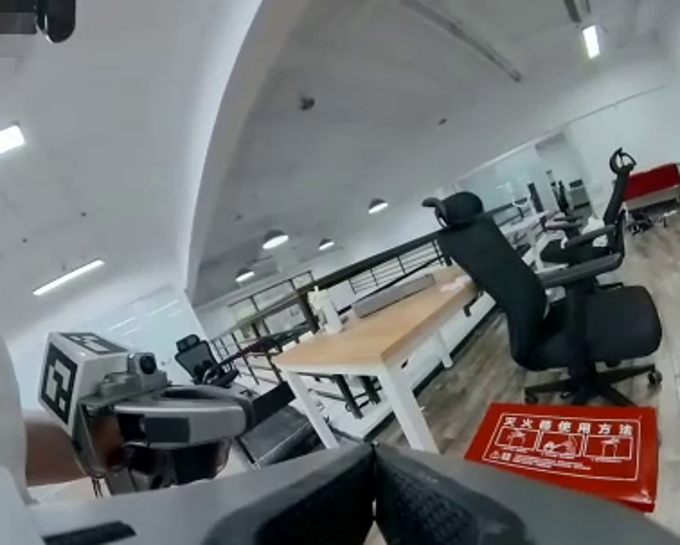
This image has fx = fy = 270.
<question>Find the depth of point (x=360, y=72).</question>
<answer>10.8 feet</answer>
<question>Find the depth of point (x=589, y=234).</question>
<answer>3.0 feet</answer>
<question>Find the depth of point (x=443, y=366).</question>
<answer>6.3 feet</answer>
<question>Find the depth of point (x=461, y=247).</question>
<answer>3.2 feet</answer>
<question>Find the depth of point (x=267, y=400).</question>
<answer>4.9 feet</answer>
